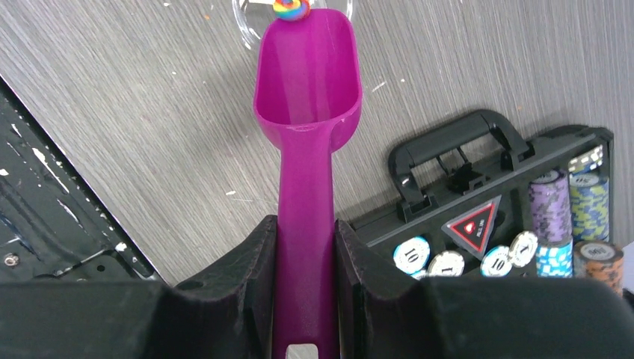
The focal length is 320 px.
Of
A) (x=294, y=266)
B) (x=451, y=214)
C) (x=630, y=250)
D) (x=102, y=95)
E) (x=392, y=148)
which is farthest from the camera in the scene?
(x=630, y=250)

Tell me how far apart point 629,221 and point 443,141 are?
14.56 inches

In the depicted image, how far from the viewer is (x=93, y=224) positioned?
0.905 feet

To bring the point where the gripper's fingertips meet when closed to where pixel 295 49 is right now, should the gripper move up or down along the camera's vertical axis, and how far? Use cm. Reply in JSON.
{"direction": "up", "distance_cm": 10.4}

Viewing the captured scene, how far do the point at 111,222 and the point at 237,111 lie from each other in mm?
147

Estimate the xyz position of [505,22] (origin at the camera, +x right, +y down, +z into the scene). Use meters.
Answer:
(0.194, -0.162, 0.321)

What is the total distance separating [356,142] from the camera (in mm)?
317

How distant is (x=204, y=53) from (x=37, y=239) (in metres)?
0.208

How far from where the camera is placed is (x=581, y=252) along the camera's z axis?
341 millimetres

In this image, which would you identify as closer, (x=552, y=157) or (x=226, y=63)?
(x=226, y=63)

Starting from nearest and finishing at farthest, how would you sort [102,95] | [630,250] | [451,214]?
[102,95] → [451,214] → [630,250]

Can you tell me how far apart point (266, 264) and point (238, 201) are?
8.62 inches

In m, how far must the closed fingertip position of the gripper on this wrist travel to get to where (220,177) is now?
0.166

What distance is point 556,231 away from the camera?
328 millimetres

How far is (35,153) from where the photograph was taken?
250mm

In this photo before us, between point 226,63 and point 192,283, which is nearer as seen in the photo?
point 192,283

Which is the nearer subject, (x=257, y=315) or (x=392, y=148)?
(x=257, y=315)

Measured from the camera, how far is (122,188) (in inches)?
10.79

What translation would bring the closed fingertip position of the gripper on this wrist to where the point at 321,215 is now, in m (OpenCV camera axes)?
(0.006, -0.006, -0.024)

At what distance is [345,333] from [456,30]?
32.1 centimetres

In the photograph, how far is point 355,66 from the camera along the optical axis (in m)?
0.181

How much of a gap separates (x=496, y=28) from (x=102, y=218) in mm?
412

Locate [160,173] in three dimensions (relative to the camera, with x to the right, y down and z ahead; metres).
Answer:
(-0.132, -0.009, 0.279)

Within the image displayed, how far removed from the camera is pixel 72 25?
0.765 feet

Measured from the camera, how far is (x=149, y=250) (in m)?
0.295

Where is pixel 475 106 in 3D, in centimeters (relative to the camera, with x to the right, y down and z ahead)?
(17.2, -8.2, 34.0)

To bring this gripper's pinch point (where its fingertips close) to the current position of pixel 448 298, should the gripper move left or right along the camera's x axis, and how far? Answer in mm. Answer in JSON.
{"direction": "right", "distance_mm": 17}
